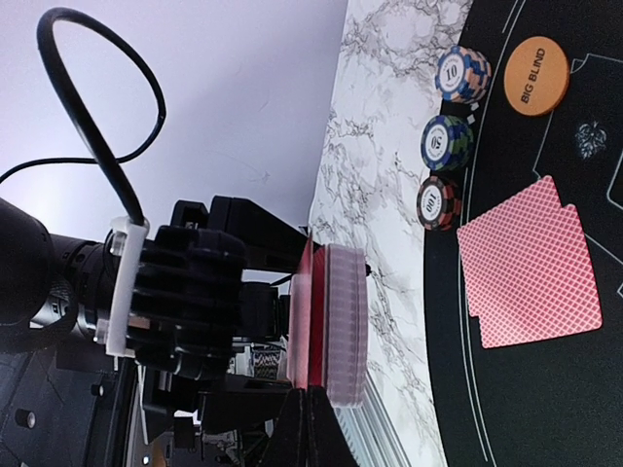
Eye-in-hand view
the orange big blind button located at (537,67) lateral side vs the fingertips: right
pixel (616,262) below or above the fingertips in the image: above
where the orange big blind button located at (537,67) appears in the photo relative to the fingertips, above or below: above
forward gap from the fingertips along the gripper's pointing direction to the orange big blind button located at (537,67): 10.6 cm
